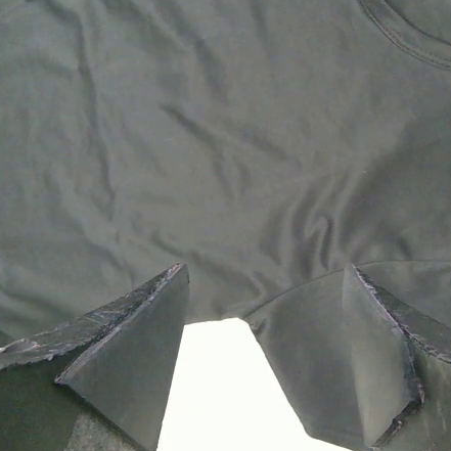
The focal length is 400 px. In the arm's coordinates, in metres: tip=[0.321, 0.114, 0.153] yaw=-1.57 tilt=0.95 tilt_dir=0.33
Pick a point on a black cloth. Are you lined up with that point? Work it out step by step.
Black cloth: at (266, 135)
Spot straight below the gripper: (356, 252)
Gap right in the image: about -0.068 m
Gap up in the image: about 0.087 m
Image right, in the arm's axes = (cos(yaw), sin(yaw)) = (cos(-1.57), sin(-1.57)) = (0.001, -1.000)
Image up, in the arm's axes = (-sin(yaw), cos(yaw)) = (1.000, 0.001)
Move = gap right * image right + gap up * image up = -0.068 * (0.001, -1.000) + 0.087 * (1.000, 0.001) = (0.087, 0.068) m
New position = tip + move = (0.321, 0.114) + (0.087, 0.068) = (0.408, 0.182) m
Length of the move = sqrt(0.087^2 + 0.068^2) = 0.110 m
Lined up (within 0.02 m)? 0.110 >= 0.02, so no
